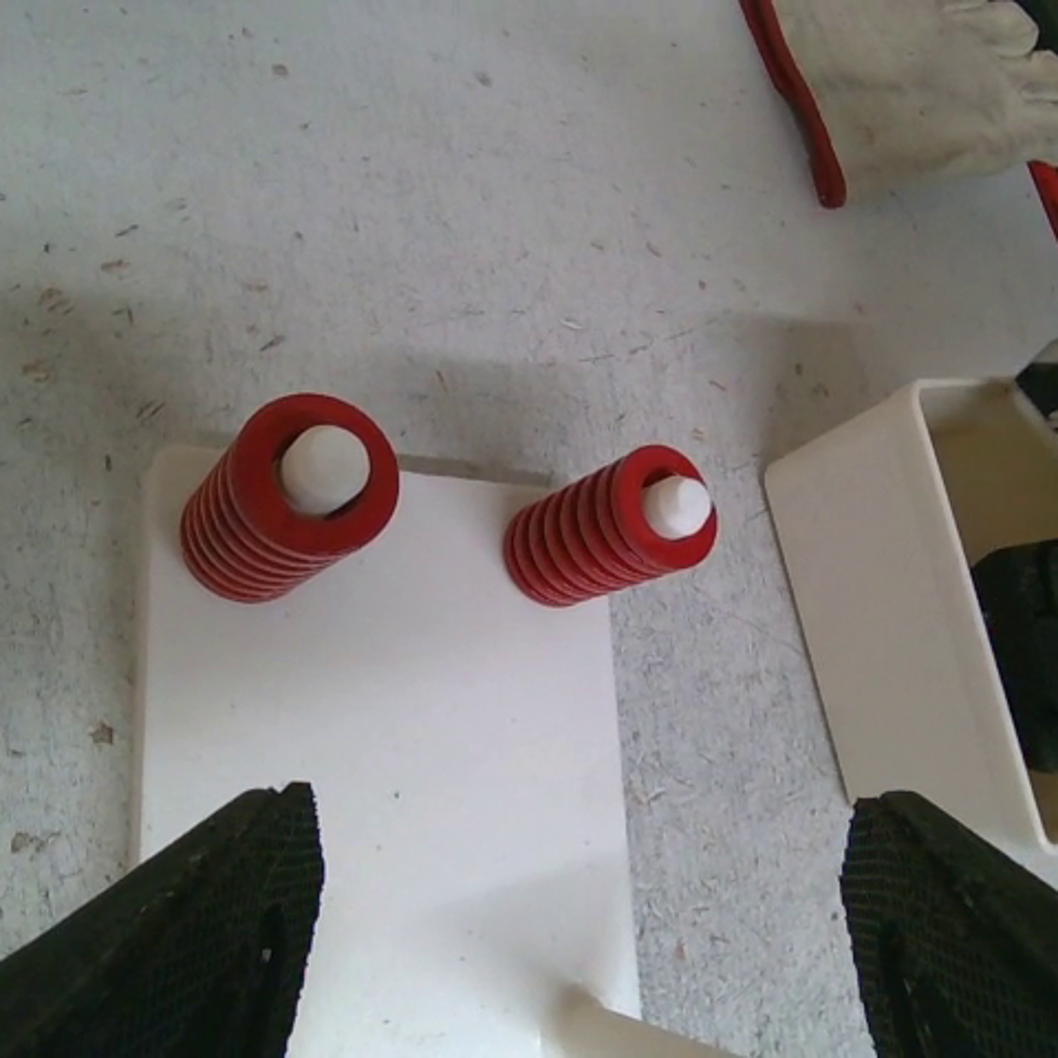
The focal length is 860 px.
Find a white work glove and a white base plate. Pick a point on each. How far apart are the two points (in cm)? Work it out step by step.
White work glove: at (904, 89), depth ≈ 40.4 cm
White base plate: at (444, 706), depth ≈ 21.2 cm
Offset in the image plane ≈ 31.6 cm
Depth offset = 40.4 - 21.2 = 19.2 cm
Straight-line distance = √(offset in the image plane² + depth offset²) = √(31.6² + 19.2²) = 37.0 cm
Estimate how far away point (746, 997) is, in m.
0.260
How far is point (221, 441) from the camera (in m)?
0.208
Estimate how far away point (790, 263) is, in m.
0.357
